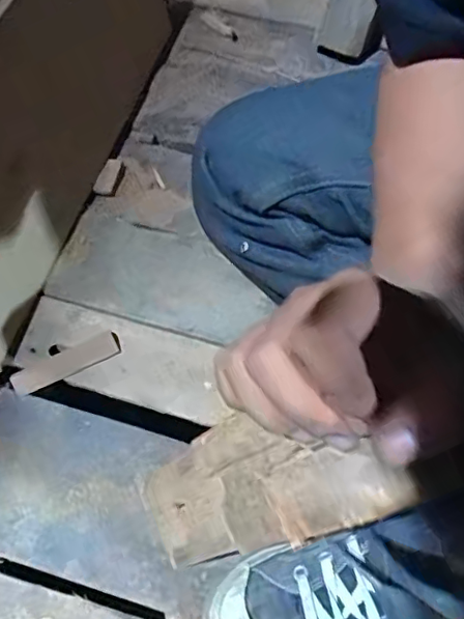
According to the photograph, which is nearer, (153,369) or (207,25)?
(153,369)

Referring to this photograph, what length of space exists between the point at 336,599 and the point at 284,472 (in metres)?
0.184

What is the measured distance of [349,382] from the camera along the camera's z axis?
225 millimetres

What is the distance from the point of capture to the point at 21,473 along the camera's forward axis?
0.483 meters

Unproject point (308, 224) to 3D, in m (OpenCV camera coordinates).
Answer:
(0.055, -0.063, 0.431)

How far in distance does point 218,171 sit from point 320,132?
80 millimetres

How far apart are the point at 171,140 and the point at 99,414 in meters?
0.309

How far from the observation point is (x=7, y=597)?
1.459 ft

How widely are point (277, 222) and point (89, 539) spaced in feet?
0.960

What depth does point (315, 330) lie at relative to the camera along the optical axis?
0.729 feet

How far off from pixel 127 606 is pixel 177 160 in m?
0.426

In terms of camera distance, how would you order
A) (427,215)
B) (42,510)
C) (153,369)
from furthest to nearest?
(153,369) > (42,510) > (427,215)

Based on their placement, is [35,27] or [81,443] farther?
[81,443]

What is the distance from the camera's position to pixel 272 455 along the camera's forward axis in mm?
289

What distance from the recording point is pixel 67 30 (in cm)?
48.5

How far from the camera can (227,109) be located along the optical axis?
465 millimetres

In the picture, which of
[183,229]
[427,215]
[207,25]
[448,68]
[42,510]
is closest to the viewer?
[427,215]

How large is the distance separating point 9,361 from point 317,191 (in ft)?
1.024

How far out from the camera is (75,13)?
47.6 centimetres

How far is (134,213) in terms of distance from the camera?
587mm

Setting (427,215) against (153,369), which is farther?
(153,369)

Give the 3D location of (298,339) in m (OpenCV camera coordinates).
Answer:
(0.025, 0.011, 0.225)

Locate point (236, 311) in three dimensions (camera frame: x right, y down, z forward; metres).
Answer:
(0.003, 0.001, 0.544)
